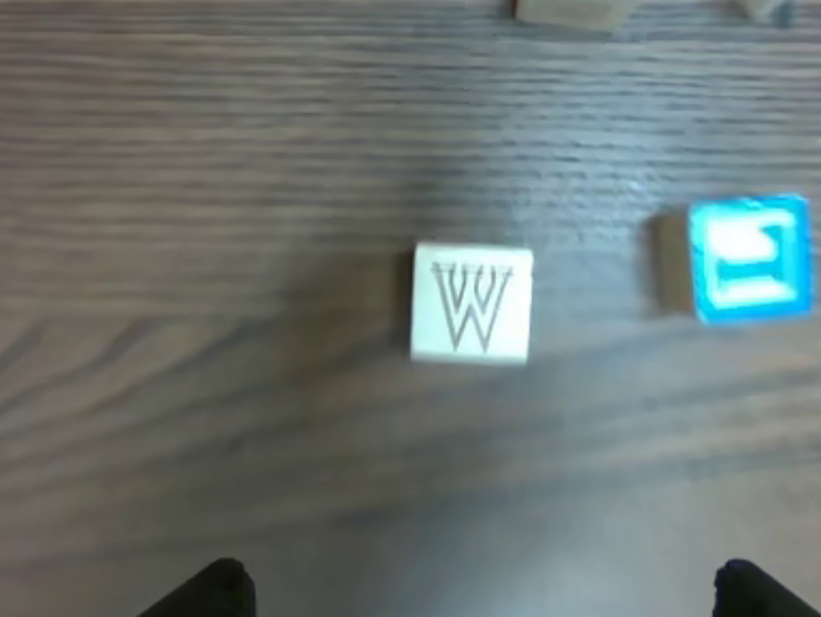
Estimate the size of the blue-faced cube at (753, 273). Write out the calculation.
Actual size ≈ 3.1 cm
Edge pixels: (746, 198), (758, 321)
Apparent size = √((758 - 746)² + (321 - 198)²) = 124 px
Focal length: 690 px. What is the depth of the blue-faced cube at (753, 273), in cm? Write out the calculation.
Depth = focal length · actual size / apparent size = 690 · 3.1 / 124 = 17.2 cm
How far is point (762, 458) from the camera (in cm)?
21.4
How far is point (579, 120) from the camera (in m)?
0.200
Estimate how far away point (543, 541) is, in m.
0.216
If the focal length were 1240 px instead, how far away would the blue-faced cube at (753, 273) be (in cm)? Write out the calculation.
Depth = focal length · actual size / apparent size = 1240 · 3.1 / 124 = 31.0 cm
